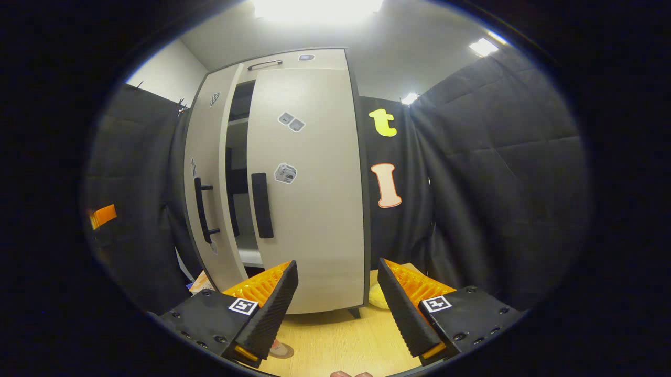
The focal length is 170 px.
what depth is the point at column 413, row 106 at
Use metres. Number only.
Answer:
1.113
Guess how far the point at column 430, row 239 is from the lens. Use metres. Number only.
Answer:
1.031
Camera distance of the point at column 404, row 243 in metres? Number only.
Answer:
1.049
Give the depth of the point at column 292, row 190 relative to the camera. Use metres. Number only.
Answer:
0.338
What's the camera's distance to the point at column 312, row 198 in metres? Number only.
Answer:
0.349
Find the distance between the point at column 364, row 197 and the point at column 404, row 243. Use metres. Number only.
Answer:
0.883
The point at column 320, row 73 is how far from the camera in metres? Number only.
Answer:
0.339
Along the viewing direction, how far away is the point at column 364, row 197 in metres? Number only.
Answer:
0.377
